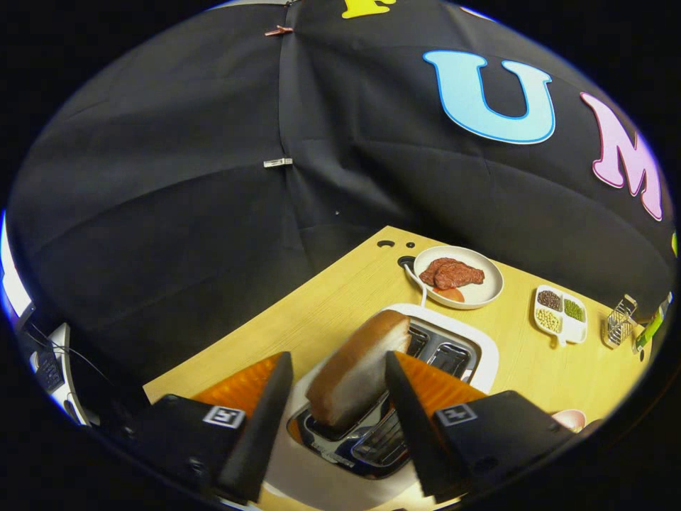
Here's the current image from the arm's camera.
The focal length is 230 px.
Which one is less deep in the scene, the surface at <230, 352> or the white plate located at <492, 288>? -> surface at <230, 352>
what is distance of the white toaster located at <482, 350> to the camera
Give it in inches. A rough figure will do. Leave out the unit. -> 5
